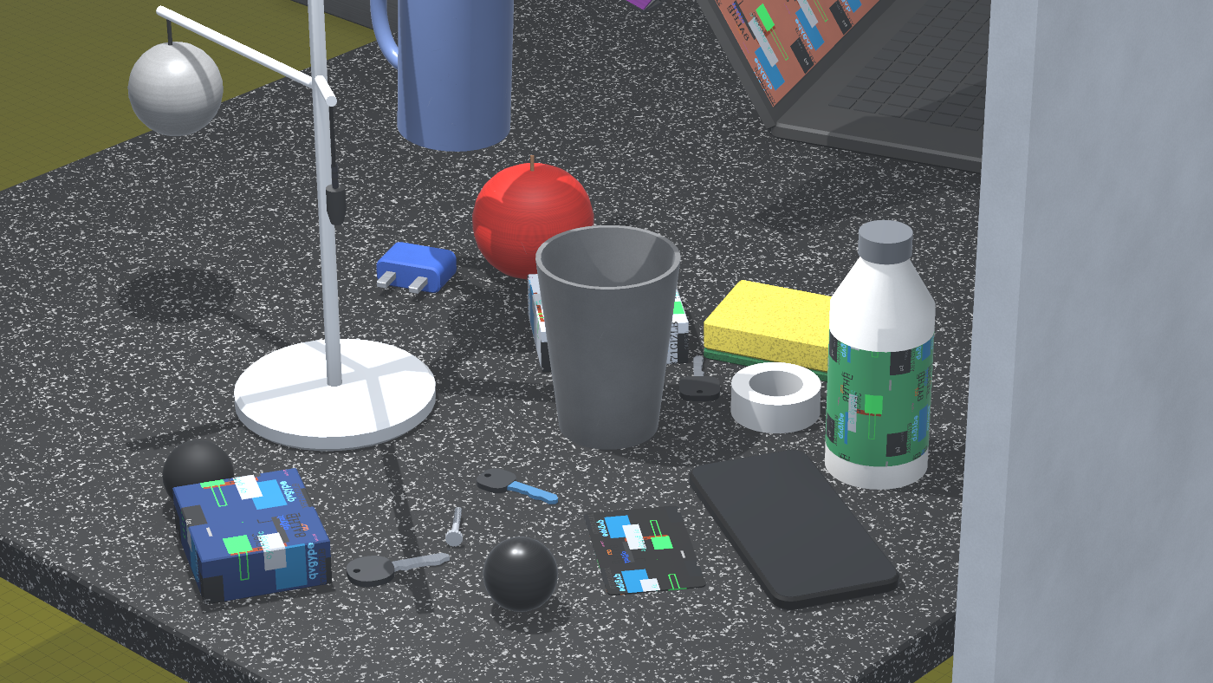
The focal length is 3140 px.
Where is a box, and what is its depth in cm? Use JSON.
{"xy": [251, 536], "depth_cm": 168.9}
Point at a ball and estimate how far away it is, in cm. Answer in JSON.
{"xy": [196, 465], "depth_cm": 174.4}
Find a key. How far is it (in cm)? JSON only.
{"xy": [386, 569], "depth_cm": 170.5}
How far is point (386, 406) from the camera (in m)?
1.845
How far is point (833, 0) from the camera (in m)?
2.333
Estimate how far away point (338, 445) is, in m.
1.822
